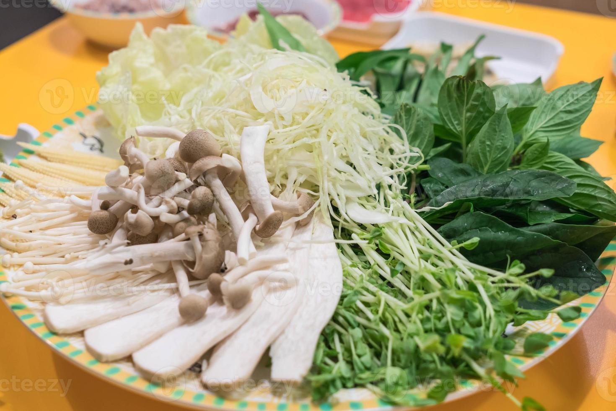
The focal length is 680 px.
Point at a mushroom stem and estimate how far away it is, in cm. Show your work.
Position in the image: (137, 257)
Endpoints: (59, 268), (193, 248)
Size in the image = √((193 − 59)² + (268 − 248)²) = 135 px
Actual size ≈ 6.2 cm
Depth = focal length × actual size ÷ size in the image = 680 × 6.2 ÷ 135 = 31.2 cm
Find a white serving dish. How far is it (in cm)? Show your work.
Position in the image: (496, 42)
Endpoints: (403, 25), (558, 61)
Size in the image = √((558 − 403)² + (61 − 25)²) = 159 px
Actual size ≈ 14.5 cm
Depth = focal length × actual size ÷ size in the image = 680 × 14.5 ÷ 159 = 62.0 cm
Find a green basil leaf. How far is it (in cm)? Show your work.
Position in the image: (526, 253)
Endpoints: (448, 223), (601, 283)
Size in the image = √((601 − 448)² + (283 − 223)²) = 164 px
Actual size ≈ 7.9 cm
Depth = focal length × actual size ÷ size in the image = 680 × 7.9 ÷ 164 = 32.8 cm
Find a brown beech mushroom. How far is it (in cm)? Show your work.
Position in the image: (258, 180)
Endpoints: (249, 127), (268, 236)
Size in the image = √((268 − 249)² + (236 − 127)²) = 111 px
Actual size ≈ 5.6 cm
Depth = focal length × actual size ÷ size in the image = 680 × 5.6 ÷ 111 = 34.3 cm
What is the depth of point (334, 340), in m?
0.304
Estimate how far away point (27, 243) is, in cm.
33.7
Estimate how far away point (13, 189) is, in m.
0.372
